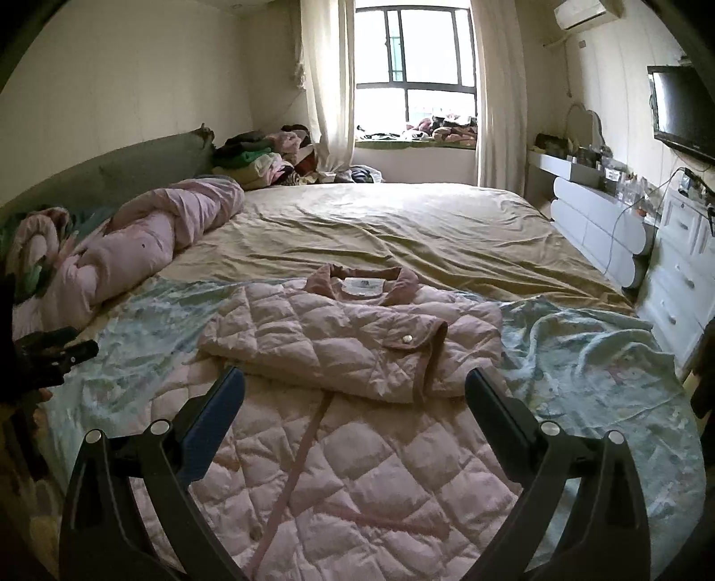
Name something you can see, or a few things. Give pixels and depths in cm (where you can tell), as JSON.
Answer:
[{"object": "sleeves", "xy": [357, 352], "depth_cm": 37.0}, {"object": "tan bedcover", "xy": [402, 228], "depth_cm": 90.1}, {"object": "collar", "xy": [362, 279], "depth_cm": 61.4}, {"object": "pink quilted coat", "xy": [349, 455], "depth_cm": 27.4}, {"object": "window", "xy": [415, 67]}, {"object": "darker pink trim strip", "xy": [294, 473], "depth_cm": 26.0}]

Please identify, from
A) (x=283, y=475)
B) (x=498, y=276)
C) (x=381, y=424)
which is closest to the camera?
(x=283, y=475)

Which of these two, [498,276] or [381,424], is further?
[498,276]

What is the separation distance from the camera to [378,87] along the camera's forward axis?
8.409 ft

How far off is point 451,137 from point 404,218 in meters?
1.910

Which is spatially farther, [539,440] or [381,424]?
[381,424]

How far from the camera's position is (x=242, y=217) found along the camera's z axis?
49.26 inches

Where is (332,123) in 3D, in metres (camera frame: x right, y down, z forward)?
(-0.212, -1.595, 2.207)

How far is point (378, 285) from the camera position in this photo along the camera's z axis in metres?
0.589

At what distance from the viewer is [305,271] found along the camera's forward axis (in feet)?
2.343

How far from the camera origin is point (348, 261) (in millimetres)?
740

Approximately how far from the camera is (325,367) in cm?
35.9

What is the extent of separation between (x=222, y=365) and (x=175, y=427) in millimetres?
384

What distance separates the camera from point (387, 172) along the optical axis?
2560mm

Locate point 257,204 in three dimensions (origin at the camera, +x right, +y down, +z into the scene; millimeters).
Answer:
(-555, -509, 1432)

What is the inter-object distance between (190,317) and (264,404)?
38.4 centimetres

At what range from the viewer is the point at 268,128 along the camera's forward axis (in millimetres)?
2470

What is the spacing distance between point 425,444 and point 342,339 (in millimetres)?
186
